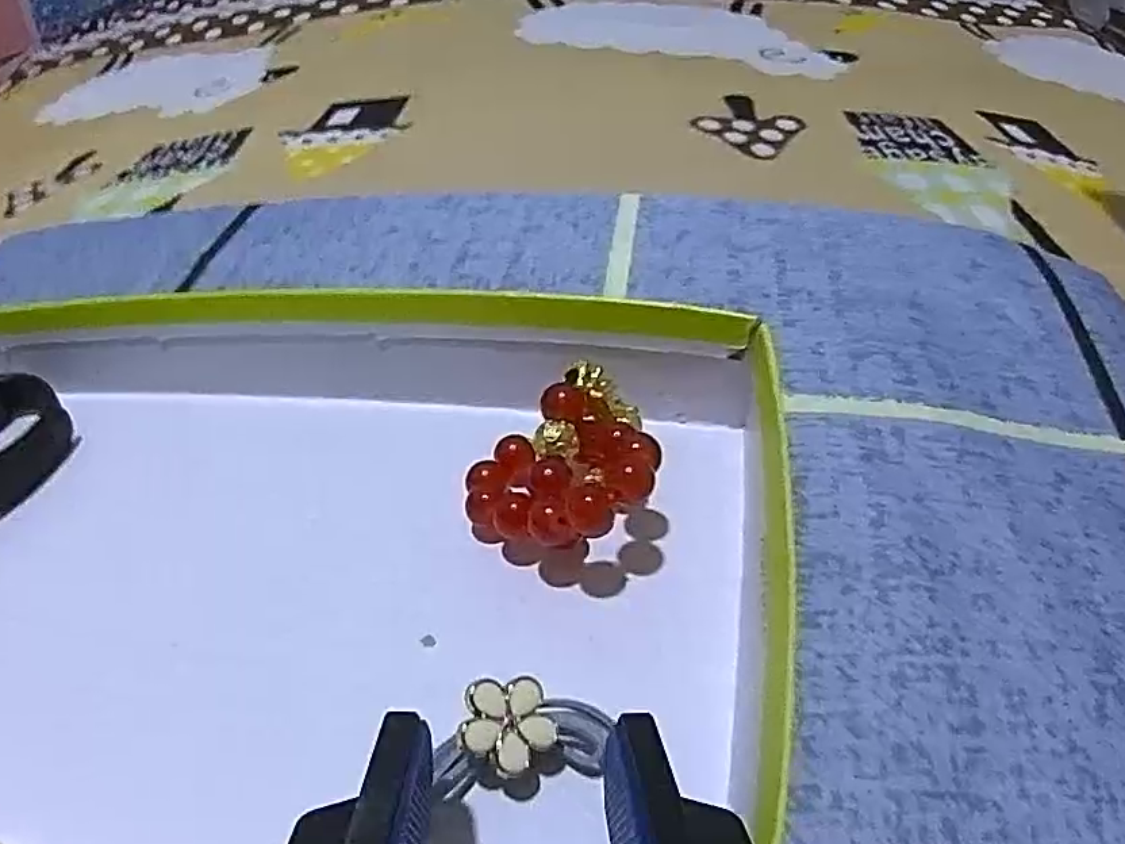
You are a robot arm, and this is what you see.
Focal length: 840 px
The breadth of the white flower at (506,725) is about 0.6in.
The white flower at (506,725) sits 5.5in from the camera.
